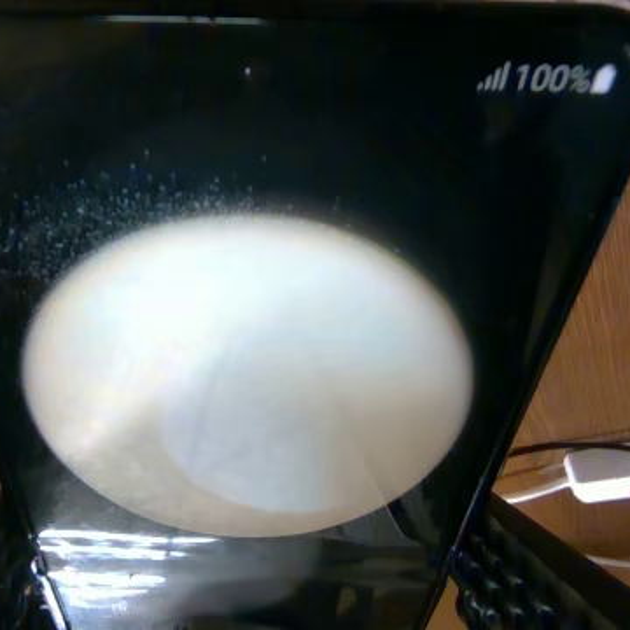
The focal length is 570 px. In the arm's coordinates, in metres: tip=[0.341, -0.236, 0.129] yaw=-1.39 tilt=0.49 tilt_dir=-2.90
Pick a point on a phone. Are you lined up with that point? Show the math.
Phone: at (420, 125)
Where the gripper would land: (247, 517)
Offset right in the picture ≈ 0.018 m
Offset up in the picture ≈ 0.063 m
Picture right, in the arm's axes = (cos(yaw), sin(yaw)) = (cos(-1.39), sin(-1.39)) = (0.180, -0.984)
Picture up, in the arm's axes = (-sin(yaw), cos(yaw)) = (0.984, 0.180)
Move = offset right * picture right + offset up * picture up = 0.018 * (0.180, -0.984) + 0.063 * (0.984, 0.180) = (0.065, -0.006) m
Target = tip + move = (0.341, -0.236) + (0.065, -0.006) = (0.406, -0.242) m
Distance to move = sqrt(0.065^2 + (-0.006)^2) = 0.065 m
Lined up (within 0.02 m)? 0.065 >= 0.02, so no
